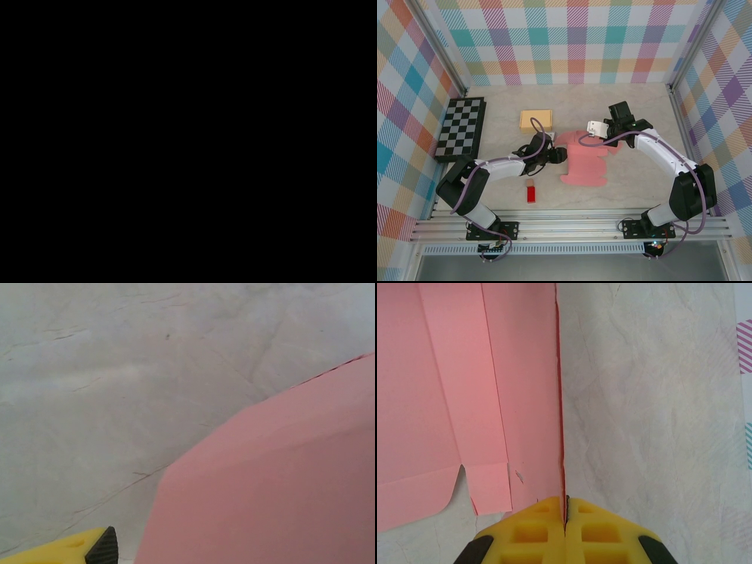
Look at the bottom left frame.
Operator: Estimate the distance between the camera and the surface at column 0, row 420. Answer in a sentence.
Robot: Seen from the camera, the surface at column 0, row 420 lies at a depth of 12.6 centimeters.
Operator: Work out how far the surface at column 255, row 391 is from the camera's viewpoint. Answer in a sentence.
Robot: The camera sees the surface at column 255, row 391 at a depth of 19.3 centimeters.
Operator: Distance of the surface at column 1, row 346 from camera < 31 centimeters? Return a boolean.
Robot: true
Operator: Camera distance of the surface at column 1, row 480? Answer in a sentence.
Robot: Judging by eye, the surface at column 1, row 480 is 12.1 centimeters from the camera.
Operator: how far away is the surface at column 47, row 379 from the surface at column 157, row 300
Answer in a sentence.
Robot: The 3D distance between the surface at column 157, row 300 and the surface at column 47, row 379 comes to 8.1 centimeters.
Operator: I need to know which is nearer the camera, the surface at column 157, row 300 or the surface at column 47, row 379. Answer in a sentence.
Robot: Looking at the surface at column 157, row 300 and the surface at column 47, row 379, what sits nearer the lens is the surface at column 47, row 379.
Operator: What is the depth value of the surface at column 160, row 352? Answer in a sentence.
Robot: Along the camera's viewing axis, the surface at column 160, row 352 is 16.9 centimeters out.
